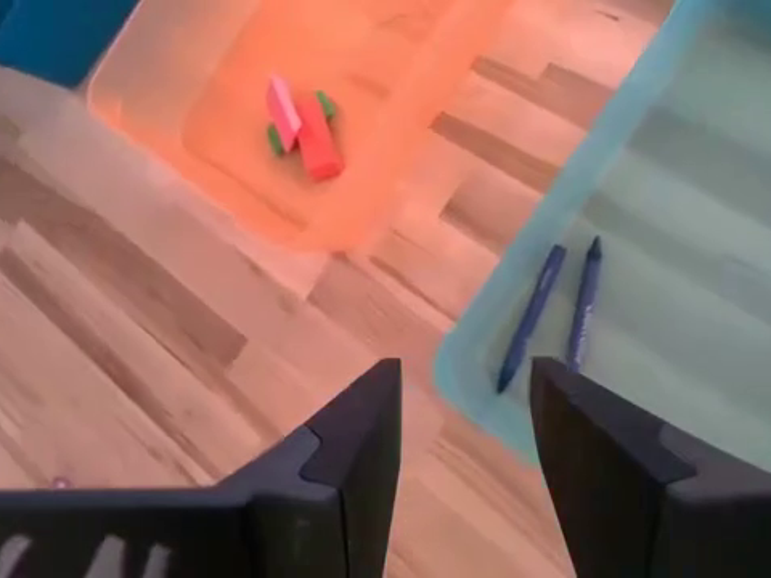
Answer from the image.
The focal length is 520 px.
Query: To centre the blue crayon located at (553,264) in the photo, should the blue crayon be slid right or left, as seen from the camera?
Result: left
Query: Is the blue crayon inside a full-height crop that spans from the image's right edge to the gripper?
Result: yes
